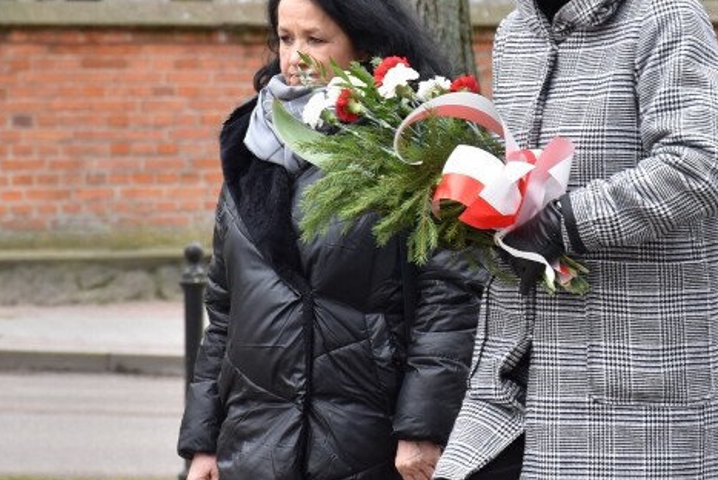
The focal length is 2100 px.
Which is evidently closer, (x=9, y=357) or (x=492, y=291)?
(x=492, y=291)

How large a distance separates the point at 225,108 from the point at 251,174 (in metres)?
12.1

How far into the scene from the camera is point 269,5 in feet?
14.9

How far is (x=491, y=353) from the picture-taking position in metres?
3.98

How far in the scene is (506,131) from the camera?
3.80m

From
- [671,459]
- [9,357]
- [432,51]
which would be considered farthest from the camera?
[9,357]

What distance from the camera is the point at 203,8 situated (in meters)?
16.5

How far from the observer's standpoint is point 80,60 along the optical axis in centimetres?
1635

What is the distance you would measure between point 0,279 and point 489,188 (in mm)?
12827

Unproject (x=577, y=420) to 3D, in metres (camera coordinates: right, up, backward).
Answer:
(0.40, -0.33, -3.82)

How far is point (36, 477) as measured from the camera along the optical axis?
30.0 ft

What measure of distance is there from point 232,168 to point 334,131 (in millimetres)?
365

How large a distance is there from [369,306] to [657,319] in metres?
0.67

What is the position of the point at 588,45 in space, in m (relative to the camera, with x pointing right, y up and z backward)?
(0.43, 0.36, -3.91)

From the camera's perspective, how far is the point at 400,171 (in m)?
3.91

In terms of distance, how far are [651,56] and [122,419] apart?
7809 mm

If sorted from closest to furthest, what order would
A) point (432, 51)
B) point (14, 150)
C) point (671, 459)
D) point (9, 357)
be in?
1. point (671, 459)
2. point (432, 51)
3. point (9, 357)
4. point (14, 150)

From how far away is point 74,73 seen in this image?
16.3 metres

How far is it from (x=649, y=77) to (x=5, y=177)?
12904 millimetres

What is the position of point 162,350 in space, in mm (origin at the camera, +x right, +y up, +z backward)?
(-1255, -701, -13533)

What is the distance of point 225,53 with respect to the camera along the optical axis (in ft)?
54.2

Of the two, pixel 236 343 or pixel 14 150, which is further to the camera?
pixel 14 150
